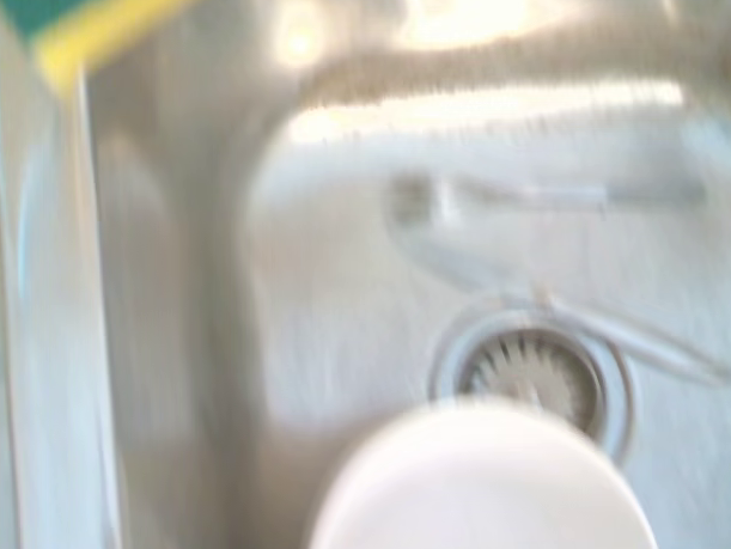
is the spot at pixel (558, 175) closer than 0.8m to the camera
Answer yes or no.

yes

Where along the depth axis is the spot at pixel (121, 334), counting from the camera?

About 0.402m from the camera.

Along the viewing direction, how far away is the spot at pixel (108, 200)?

About 0.411m from the camera.

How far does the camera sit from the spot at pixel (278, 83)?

About 0.427m.

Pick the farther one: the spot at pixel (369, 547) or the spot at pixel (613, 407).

The spot at pixel (613, 407).

